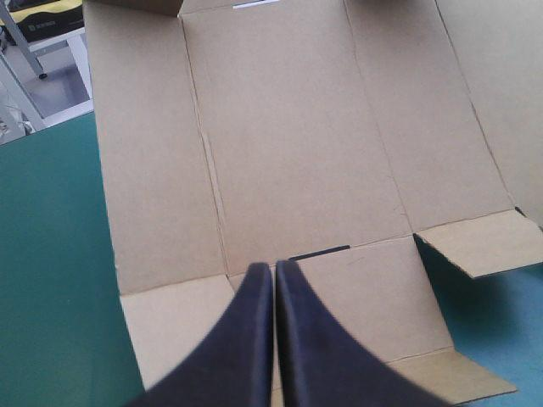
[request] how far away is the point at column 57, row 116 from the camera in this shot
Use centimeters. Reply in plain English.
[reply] Depth: 207.7 cm.
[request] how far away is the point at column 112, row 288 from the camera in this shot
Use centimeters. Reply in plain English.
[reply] Depth: 45.9 cm.
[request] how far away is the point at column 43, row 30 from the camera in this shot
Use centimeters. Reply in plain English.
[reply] Depth: 270.7 cm.
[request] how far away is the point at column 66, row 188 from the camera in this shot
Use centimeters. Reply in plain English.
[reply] Depth: 58.9 cm.
